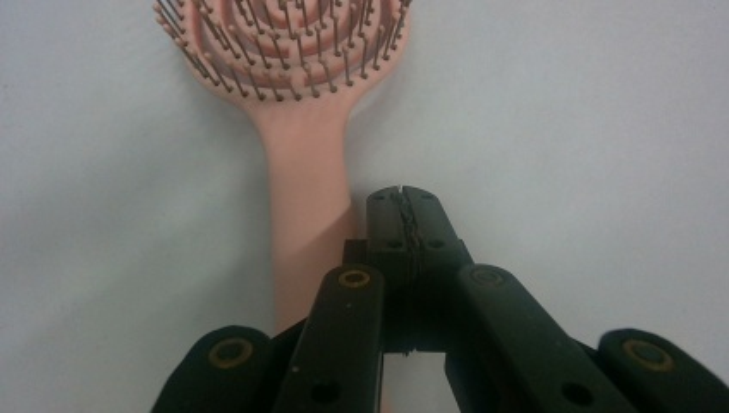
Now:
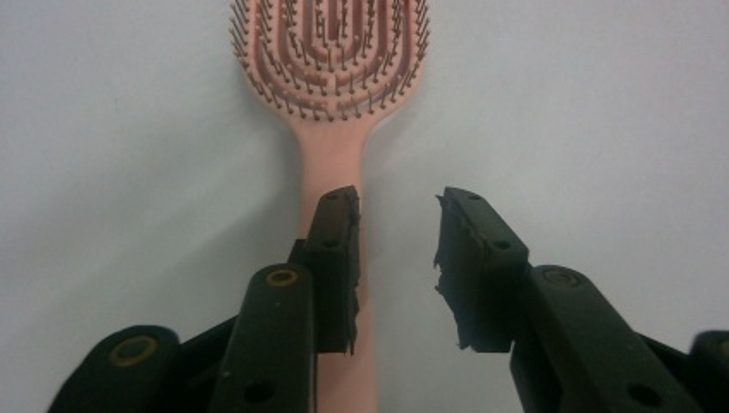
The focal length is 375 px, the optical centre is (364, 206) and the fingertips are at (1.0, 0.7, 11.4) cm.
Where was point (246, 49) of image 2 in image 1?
[183, 24]
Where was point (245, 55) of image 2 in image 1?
[182, 33]
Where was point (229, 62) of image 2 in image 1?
[160, 46]
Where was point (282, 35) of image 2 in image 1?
[227, 2]
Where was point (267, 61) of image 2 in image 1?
[210, 35]
